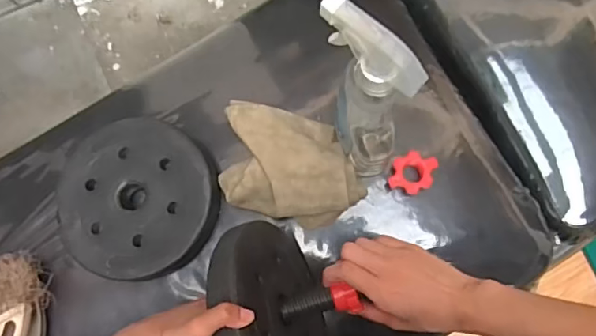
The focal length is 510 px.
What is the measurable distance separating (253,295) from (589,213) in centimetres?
45.3

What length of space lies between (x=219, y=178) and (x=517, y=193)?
0.34 m

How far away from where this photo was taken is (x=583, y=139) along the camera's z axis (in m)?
0.64

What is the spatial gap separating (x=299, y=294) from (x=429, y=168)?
18.9cm

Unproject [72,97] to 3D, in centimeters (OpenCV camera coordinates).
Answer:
(-55.2, -16.8, 131.7)

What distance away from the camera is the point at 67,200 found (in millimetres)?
564

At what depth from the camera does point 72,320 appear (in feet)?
1.85

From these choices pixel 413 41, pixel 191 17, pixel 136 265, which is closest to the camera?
pixel 136 265

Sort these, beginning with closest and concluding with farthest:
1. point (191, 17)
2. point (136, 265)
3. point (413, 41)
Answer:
1. point (136, 265)
2. point (413, 41)
3. point (191, 17)

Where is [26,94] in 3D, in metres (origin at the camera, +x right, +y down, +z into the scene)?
(-0.669, -0.176, 1.331)

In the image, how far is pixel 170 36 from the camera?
1281 mm

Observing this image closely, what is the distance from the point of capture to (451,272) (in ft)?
1.40

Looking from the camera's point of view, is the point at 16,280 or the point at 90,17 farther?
the point at 90,17

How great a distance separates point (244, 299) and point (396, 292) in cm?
12.6

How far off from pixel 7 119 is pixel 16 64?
152mm

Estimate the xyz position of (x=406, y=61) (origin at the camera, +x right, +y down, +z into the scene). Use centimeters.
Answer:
(7.8, -7.4, 36.4)

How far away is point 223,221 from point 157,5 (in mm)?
895

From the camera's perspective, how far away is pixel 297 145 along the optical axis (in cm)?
52.7

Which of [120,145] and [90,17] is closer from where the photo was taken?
[120,145]

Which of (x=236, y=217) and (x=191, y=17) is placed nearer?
(x=236, y=217)

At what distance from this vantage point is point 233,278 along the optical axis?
0.40 m

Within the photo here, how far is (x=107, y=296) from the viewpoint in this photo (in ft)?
1.84

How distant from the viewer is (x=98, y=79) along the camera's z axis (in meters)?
1.32
